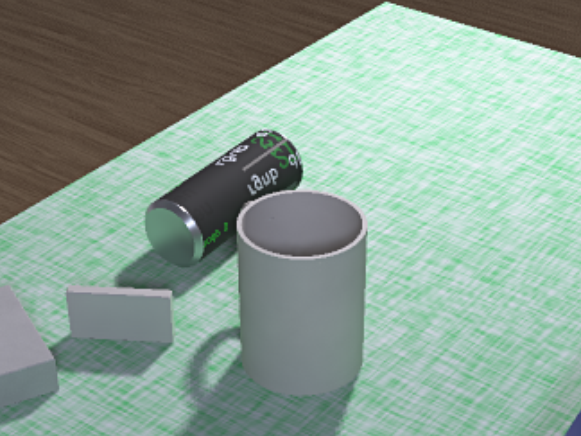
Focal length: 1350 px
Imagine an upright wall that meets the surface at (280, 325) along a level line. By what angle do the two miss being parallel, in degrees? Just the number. 0
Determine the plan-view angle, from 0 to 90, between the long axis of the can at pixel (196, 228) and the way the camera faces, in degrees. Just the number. 35
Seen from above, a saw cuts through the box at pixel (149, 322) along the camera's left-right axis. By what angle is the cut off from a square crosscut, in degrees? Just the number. 84
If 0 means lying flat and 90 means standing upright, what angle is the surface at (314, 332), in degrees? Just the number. 90
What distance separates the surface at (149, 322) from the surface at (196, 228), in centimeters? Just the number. 8.7
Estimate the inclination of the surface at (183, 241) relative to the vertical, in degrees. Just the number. 1
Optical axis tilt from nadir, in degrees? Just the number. 58
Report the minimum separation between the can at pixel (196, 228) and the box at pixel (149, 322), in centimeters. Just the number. 6.9
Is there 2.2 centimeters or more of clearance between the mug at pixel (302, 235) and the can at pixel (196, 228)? yes
